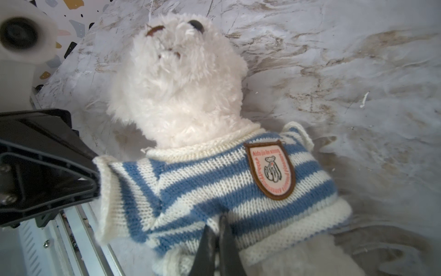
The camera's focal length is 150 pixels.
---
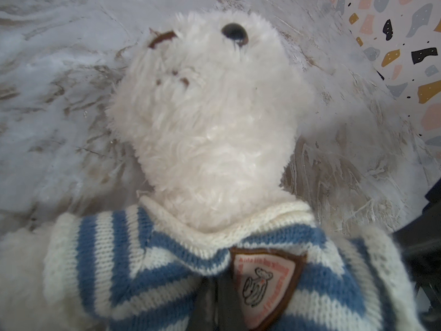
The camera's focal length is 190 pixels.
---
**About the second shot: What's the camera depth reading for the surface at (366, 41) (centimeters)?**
Estimated at 54.7 cm.

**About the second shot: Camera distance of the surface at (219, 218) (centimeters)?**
It's 8.6 cm away.

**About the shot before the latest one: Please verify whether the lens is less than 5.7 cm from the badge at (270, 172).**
No.

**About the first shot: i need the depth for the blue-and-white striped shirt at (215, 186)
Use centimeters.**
9.0 cm from the camera.

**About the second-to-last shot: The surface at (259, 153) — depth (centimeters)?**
9.6 cm, roughly.

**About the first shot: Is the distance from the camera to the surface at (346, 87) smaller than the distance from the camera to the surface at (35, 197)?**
No.

